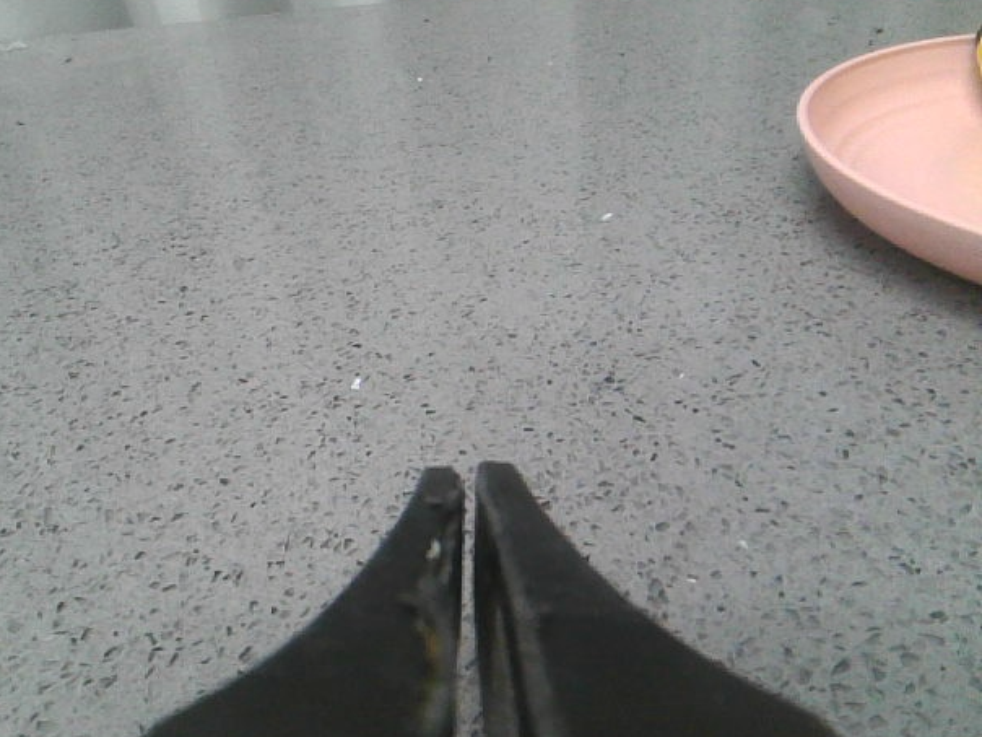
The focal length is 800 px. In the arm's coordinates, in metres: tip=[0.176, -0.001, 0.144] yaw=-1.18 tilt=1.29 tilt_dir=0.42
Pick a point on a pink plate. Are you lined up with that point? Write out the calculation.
Pink plate: pixel (890, 122)
Where the gripper would land if it went straight down: (474, 724)
Offset right in the picture ~ 0.164 m
Offset up in the picture ~ 0.225 m
Picture right, in the arm's axes = (cos(yaw), sin(yaw)) = (cos(-1.18), sin(-1.18)) = (0.381, -0.925)
Picture up, in the arm's axes = (-sin(yaw), cos(yaw)) = (0.925, 0.381)
Move = offset right * picture right + offset up * picture up = 0.164 * (0.381, -0.925) + 0.225 * (0.925, 0.381) = (0.271, -0.066) m
Goal = tip + move = (0.176, -0.001) + (0.271, -0.066) = (0.447, -0.067) m
Distance to move = sqrt(0.271**2 + (-0.066)**2) = 0.279 m
Lined up (within 0.02 m)? 0.279 >= 0.02, so no
